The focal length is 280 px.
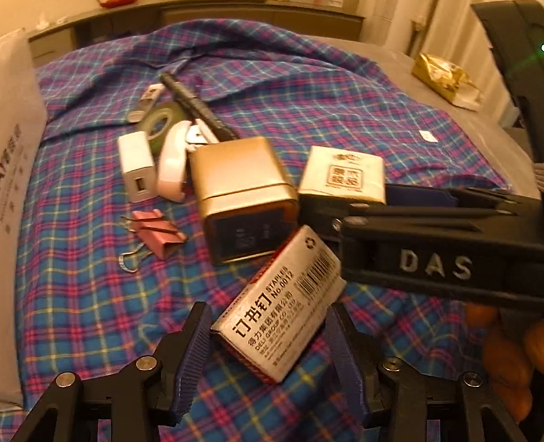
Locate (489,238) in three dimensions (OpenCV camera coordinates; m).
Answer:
(0.061, 0.004, 0.063)

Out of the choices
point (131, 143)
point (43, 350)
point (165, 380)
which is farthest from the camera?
point (131, 143)

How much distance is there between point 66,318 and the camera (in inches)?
4.64

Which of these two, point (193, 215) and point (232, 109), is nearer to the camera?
point (193, 215)

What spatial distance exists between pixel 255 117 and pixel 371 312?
0.674ft

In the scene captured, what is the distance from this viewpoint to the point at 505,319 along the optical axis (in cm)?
8.8

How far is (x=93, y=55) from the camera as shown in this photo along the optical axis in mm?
320

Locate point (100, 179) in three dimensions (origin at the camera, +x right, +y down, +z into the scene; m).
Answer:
(-0.133, -0.034, 0.191)

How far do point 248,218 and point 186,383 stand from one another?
80 mm

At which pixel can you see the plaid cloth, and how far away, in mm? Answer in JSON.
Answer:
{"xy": [87, 299], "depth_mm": 130}

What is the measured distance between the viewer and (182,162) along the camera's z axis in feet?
0.565

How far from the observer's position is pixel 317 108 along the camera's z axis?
0.293 meters

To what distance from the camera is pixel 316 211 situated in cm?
14.7

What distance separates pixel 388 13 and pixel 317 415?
6.475ft

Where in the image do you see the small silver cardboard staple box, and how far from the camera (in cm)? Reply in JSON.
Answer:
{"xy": [278, 305], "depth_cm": 11.8}

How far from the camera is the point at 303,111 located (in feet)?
0.932

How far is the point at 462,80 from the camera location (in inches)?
15.20

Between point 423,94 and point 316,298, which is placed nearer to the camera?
point 316,298

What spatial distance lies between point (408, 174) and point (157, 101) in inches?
10.23
